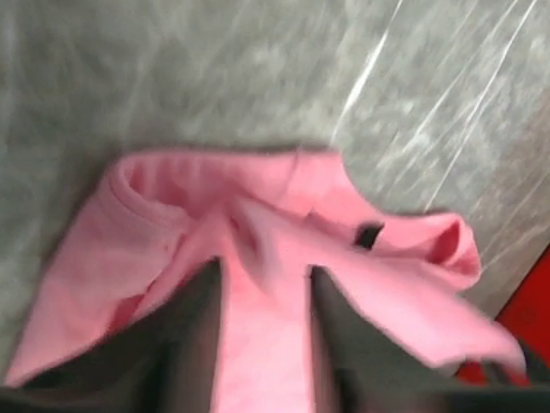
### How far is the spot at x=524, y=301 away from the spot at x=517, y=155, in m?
I'd say 0.245 meters.

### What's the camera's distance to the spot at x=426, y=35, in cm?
22.2 centimeters, roughly.

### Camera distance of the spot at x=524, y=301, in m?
Maybe 0.545 meters.

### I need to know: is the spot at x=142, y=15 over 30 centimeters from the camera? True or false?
false

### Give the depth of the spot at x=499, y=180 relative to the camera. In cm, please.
It's 36.0 centimeters away.

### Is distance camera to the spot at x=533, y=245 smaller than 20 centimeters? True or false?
false

